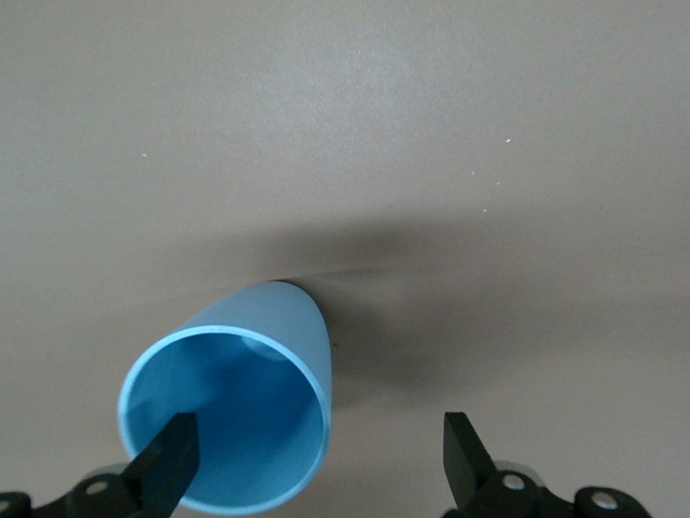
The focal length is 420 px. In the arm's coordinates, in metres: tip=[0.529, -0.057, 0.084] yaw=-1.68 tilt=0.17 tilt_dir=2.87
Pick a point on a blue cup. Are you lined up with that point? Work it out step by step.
Blue cup: at (245, 366)
Spot straight below the gripper: (322, 421)
Gap right in the image: about -0.052 m
Gap up in the image: about -0.015 m (measured parallel to the ground, though from here the point appears above the landing spot)
Image right, in the arm's axes = (cos(yaw), sin(yaw)) = (cos(-1.68), sin(-1.68)) = (-0.109, -0.994)
Image up, in the arm's axes = (-sin(yaw), cos(yaw)) = (0.994, -0.109)
Move = gap right * image right + gap up * image up = -0.052 * (-0.109, -0.994) + (-0.015) * (0.994, -0.109) = (-0.009, 0.053) m
New position = tip + move = (0.529, -0.057) + (-0.009, 0.053) = (0.520, -0.004) m
Length of the move = sqrt((-0.009)^2 + 0.053^2) = 0.054 m
Lined up (within 0.02 m)? 0.054 >= 0.02, so no
